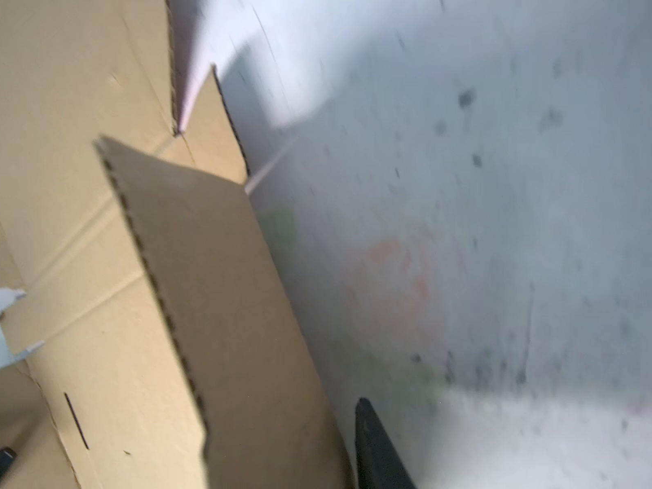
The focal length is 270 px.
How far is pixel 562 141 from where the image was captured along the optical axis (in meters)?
0.085

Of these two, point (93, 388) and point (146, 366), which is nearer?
point (146, 366)

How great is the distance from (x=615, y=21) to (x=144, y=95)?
7.03 inches

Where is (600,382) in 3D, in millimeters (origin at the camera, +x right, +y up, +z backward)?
(88, -42, -89)

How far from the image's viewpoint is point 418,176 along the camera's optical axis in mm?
103

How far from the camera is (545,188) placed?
0.088 metres

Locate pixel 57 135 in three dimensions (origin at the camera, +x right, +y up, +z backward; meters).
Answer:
(-0.171, 0.065, -0.175)

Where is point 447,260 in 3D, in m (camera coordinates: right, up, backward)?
(0.045, -0.006, -0.103)

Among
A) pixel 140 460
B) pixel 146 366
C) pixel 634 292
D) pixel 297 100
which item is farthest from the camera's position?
pixel 140 460

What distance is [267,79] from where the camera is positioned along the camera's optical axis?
0.397 ft

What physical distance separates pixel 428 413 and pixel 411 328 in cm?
3.5

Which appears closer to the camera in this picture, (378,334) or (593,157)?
(593,157)

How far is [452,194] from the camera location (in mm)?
99

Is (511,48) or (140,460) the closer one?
(511,48)

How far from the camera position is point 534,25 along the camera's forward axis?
0.084 metres

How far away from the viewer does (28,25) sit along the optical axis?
0.171 metres

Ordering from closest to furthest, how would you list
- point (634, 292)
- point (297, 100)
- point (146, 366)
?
point (634, 292) → point (297, 100) → point (146, 366)

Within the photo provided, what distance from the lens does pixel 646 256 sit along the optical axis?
81 millimetres

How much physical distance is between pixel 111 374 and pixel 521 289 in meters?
0.253

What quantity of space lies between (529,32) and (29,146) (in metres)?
0.290

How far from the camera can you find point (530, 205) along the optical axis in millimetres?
90

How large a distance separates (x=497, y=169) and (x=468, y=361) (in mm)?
65
